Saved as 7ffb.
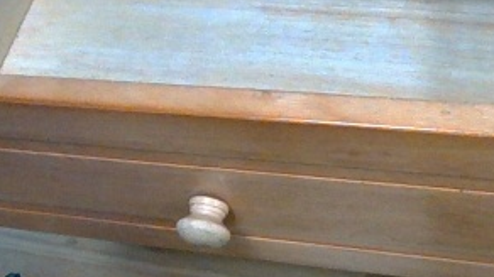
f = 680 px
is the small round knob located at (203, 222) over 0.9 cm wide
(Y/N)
Y

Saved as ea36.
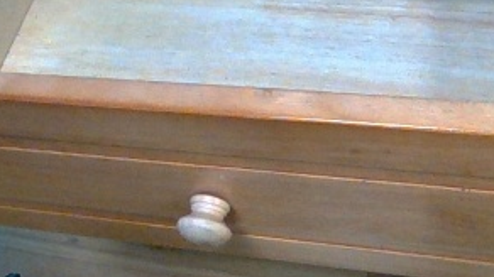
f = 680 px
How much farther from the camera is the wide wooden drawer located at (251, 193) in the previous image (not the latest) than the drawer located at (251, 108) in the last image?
5 cm

